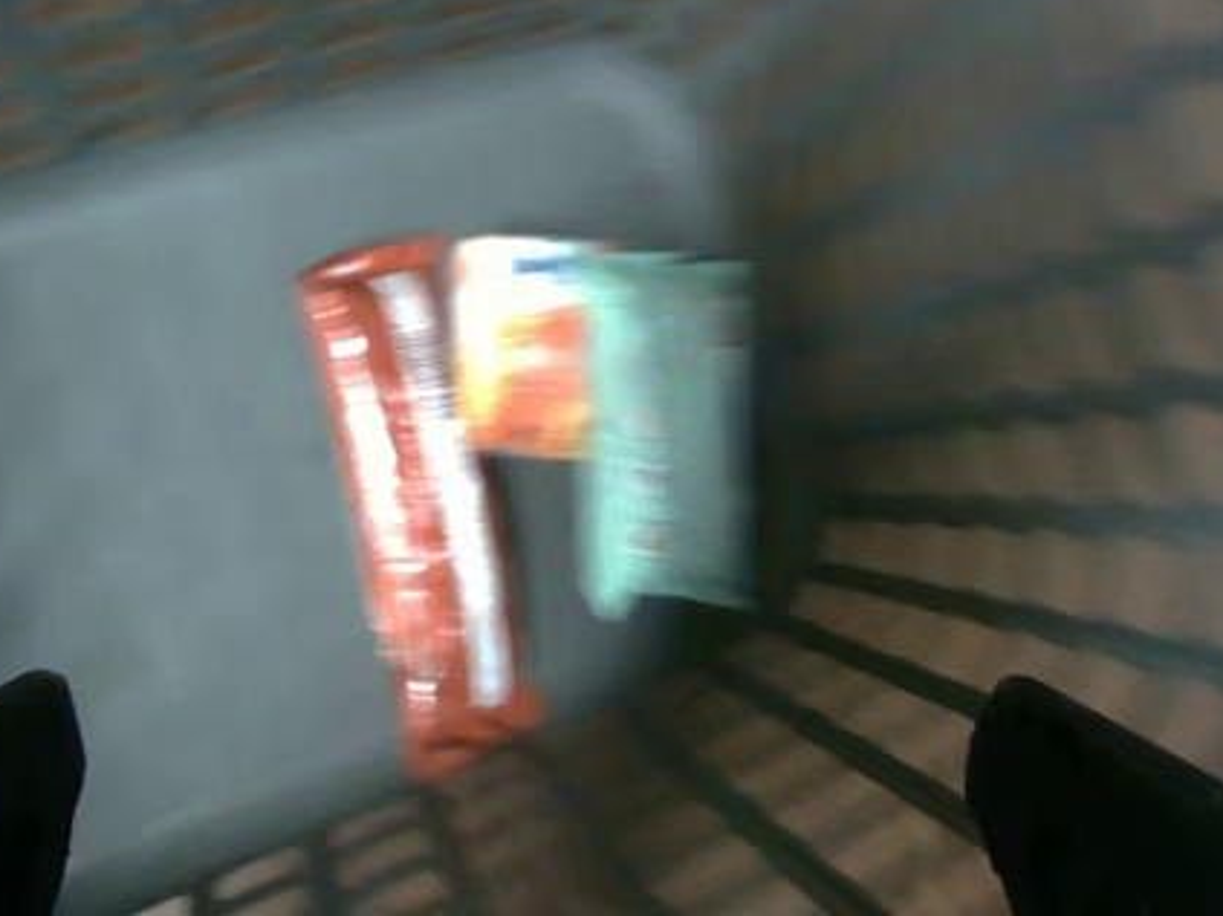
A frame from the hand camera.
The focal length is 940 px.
Considering only the image's vertical axis, to reach the teal pack at (669, 304), which way does the snack packet at (438, 570) need to move?
a) down
b) up
b
Moving the snack packet at (438, 570) toward the teal pack at (669, 304): is that a move to the left or to the right in this view?
a) left
b) right
b
